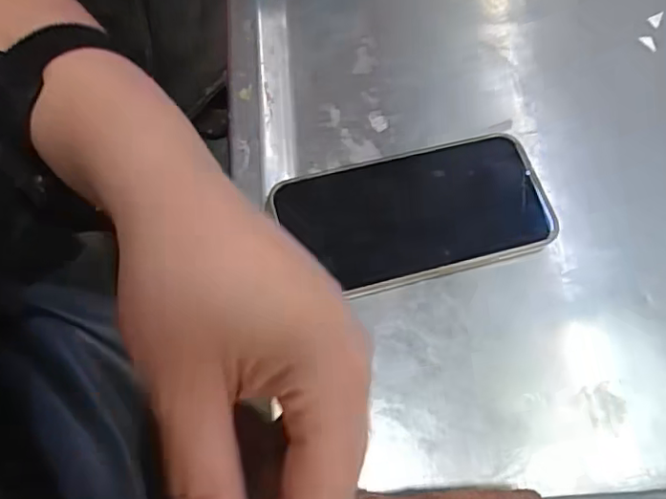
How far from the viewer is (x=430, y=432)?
302mm

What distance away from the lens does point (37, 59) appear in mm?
220

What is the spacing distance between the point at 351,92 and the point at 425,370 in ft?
0.597

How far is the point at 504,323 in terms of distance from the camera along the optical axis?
1.077 feet

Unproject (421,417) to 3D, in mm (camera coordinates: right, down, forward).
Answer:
(46, 88, 305)

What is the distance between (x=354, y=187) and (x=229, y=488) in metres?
0.208

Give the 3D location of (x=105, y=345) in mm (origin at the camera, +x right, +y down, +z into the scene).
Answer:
(-141, 60, 349)

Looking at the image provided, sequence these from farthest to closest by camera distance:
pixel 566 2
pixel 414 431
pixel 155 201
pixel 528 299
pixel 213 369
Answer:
pixel 566 2, pixel 528 299, pixel 414 431, pixel 155 201, pixel 213 369

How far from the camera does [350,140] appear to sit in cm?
36.0

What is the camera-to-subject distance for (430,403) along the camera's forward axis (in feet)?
1.012

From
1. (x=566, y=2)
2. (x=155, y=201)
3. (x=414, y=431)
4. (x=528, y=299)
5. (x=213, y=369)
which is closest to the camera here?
(x=213, y=369)

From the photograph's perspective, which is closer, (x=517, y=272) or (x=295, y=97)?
(x=517, y=272)

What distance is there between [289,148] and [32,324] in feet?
0.607

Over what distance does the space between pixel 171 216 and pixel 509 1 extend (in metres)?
0.337

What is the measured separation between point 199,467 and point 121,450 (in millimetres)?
199

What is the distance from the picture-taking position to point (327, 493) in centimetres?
15.8

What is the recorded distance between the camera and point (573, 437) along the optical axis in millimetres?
308

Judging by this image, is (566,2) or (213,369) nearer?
(213,369)

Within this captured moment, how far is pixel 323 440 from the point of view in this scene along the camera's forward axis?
0.158 meters

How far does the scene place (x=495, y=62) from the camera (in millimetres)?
396

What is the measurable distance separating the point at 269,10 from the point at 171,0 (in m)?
0.652

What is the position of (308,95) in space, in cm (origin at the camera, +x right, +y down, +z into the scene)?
(-1.7, -9.9, 37.4)

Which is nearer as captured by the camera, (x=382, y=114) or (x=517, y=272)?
(x=517, y=272)
